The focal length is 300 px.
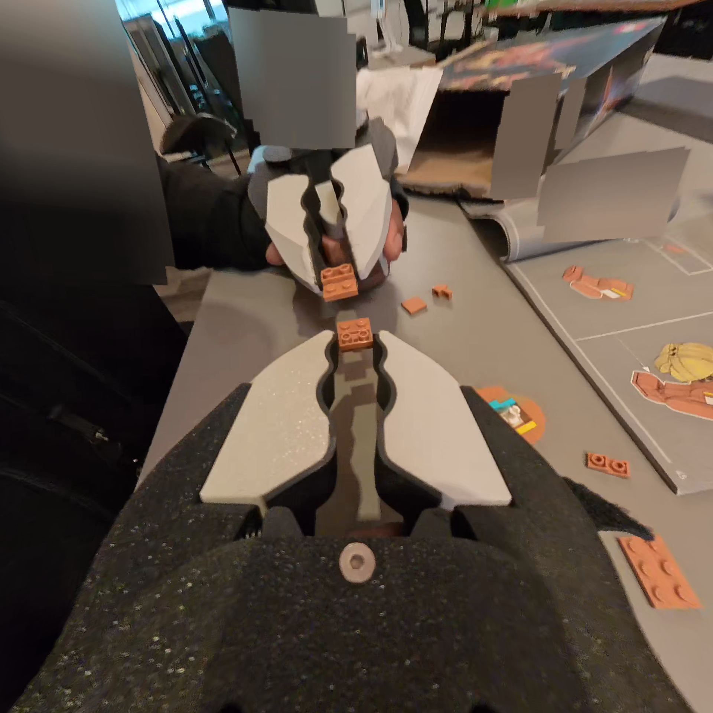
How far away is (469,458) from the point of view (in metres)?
0.072

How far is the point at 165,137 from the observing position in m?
0.490

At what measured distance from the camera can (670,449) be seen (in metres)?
0.149

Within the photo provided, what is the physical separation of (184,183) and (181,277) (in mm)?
1994

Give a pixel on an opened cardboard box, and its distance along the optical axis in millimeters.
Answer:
(482,127), 467 millimeters

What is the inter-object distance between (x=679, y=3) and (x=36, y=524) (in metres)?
2.653

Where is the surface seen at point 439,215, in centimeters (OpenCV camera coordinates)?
(9.4, -16.0, 34.0)

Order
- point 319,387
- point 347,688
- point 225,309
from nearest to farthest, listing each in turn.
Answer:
point 347,688, point 319,387, point 225,309

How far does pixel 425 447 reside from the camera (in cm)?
7.5

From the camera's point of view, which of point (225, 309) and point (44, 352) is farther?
point (225, 309)

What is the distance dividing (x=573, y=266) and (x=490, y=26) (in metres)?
4.139

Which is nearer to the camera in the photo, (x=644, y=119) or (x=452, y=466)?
(x=452, y=466)

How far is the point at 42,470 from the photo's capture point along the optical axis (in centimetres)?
15.7

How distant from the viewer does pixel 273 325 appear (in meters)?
0.278

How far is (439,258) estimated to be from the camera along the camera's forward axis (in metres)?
0.291

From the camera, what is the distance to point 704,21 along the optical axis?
1.618 m

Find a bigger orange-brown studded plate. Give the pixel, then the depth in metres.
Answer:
[657, 571], 0.123 metres

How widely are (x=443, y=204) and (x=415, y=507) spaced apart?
367 millimetres

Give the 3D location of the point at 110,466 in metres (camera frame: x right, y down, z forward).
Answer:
(-0.158, 0.071, 0.192)
